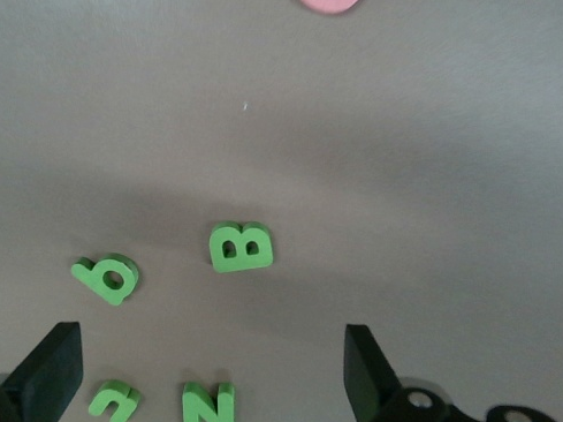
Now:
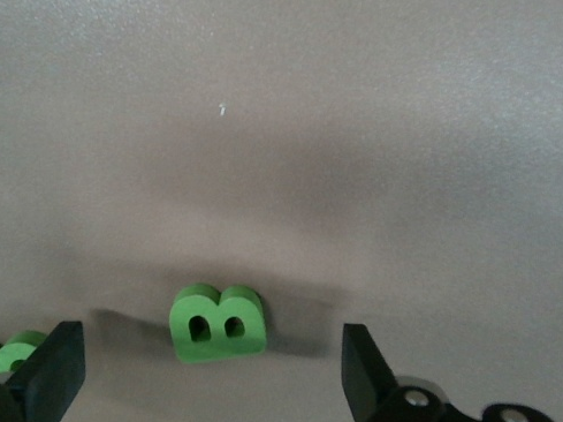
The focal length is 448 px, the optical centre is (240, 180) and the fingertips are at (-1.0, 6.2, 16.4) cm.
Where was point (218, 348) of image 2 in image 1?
[241, 262]
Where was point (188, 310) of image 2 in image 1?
[221, 237]
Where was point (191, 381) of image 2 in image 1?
[223, 283]
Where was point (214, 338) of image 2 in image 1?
[239, 255]
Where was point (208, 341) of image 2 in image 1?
[235, 257]
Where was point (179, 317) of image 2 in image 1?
[215, 242]
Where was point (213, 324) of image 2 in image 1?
[238, 246]
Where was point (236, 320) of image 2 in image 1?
[253, 243]
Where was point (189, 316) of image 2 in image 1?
[222, 241]
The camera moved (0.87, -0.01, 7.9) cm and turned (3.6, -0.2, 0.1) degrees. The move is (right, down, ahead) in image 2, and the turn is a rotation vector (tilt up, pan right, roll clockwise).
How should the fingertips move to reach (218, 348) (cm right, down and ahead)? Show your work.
In image 1: (241, 262)
Lens distortion: small
With the camera's turn undone = (241, 262) rotated by (-3.6, 0.2, -0.1) degrees = (243, 291)
Disparity in y = 291 - 348 = -57 px
Pixels from centre = 291 - 180 = 111 px
Depth = (focal length · move down - pixels from centre · move ahead) / disparity = (448 · (-0.01) - 111 · 7.9) / (-57) = (-4.48 - 876.9) / (-57) = -881.38 / (-57) = 15.5 cm
Right of the camera = (x - centre x) · depth / focal length = (218 - 240) · 15.5 / 448 = -0.8 cm
Down from the camera = (y - centre y) · depth / focal length = (348 - 180) · 15.5 / 448 = 5.8 cm
Offset = (right, down, depth) - fingertips = (-0.8, 5.8, 15.5) - (-1.0, 6.2, 16.4) = (0.2, -0.4, -0.9) cm
Is that point where the fingertips would close? yes
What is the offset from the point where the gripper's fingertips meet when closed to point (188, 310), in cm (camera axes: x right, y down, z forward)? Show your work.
In image 1: (221, 237)
Lens distortion: small
With the camera's turn undone = (221, 237) rotated by (-3.6, 0.2, -0.1) degrees = (223, 266)
Disparity in y = 266 - 310 = -44 px
Pixels from centre = 266 - 180 = 86 px
Depth = (focal length · move down - pixels from centre · move ahead) / disparity = (448 · (-0.01) - 86 · 7.9) / (-44) = (-4.48 - 679.4) / (-44) = -683.88 / (-44) = 15.5 cm
Right of the camera = (x - centre x) · depth / focal length = (188 - 240) · 15.5 / 448 = -1.8 cm
Down from the camera = (y - centre y) · depth / focal length = (310 - 180) · 15.5 / 448 = 4.5 cm
Offset = (right, down, depth) - fingertips = (-1.8, 4.5, 15.5) - (-1.0, 6.2, 16.4) = (-0.8, -1.7, -0.9) cm
Is that point where the fingertips would close? maybe
